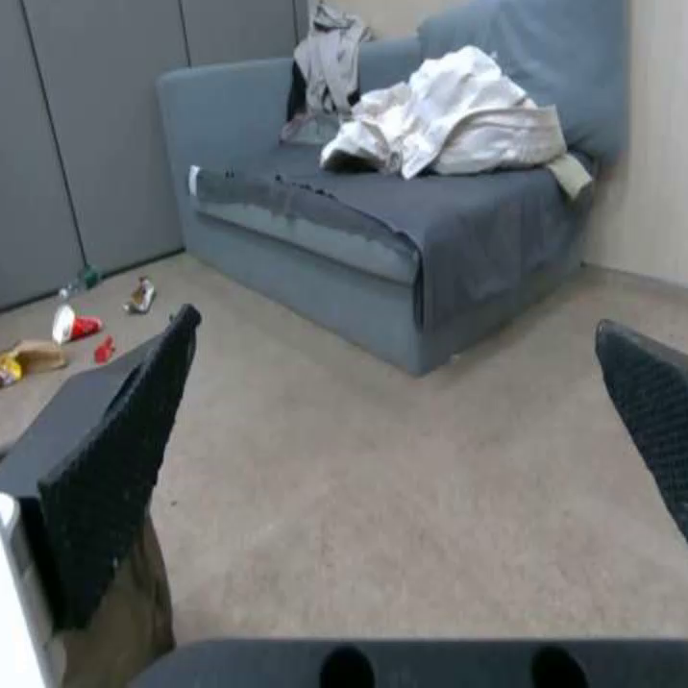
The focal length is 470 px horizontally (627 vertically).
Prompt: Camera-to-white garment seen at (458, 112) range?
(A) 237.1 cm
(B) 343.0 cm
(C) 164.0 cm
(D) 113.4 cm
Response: (D)

